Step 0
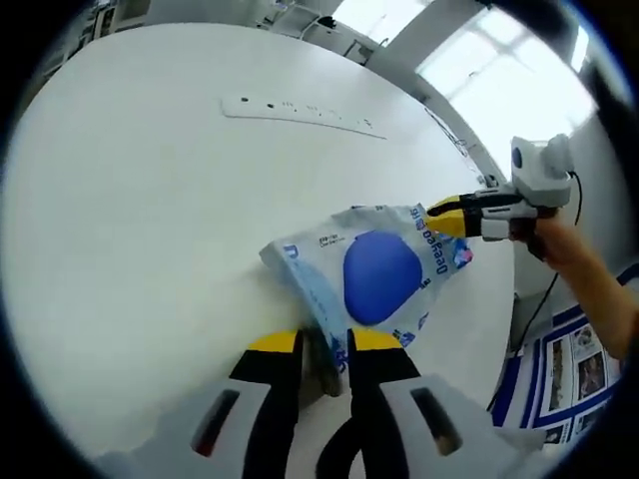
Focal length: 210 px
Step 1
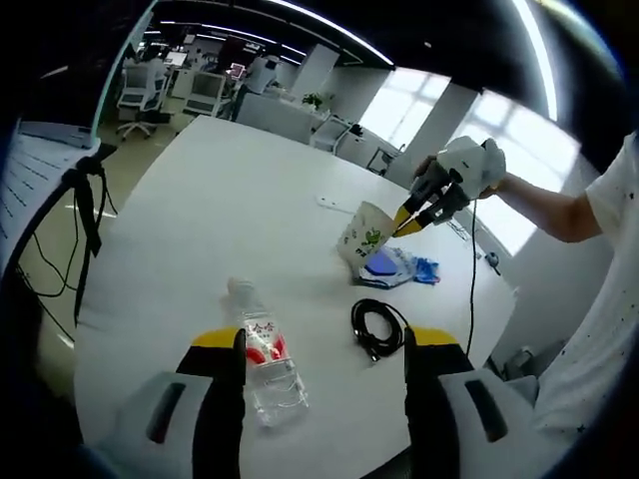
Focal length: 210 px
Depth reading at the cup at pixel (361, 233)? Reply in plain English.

Depth: 30.0 cm.

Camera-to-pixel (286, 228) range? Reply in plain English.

It's roughly 42.0 cm from the lens.

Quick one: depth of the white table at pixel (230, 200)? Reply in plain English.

About 39.7 cm from the camera.

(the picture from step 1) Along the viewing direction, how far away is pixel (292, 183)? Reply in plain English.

Looks like 59.5 cm.

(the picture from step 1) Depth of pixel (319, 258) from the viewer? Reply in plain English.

Estimated at 39.8 cm.

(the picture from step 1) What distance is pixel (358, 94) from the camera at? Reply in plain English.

I'd estimate 434.3 cm.

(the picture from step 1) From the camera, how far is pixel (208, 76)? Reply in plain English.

It's roughly 154.5 cm from the lens.

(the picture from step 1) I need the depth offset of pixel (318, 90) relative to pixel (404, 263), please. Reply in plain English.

It's 439.8 cm farther away.

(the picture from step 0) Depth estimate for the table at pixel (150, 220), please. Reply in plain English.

Looks like 10.4 cm.

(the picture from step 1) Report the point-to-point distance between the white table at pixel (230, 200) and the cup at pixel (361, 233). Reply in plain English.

It comes to 27.6 cm.

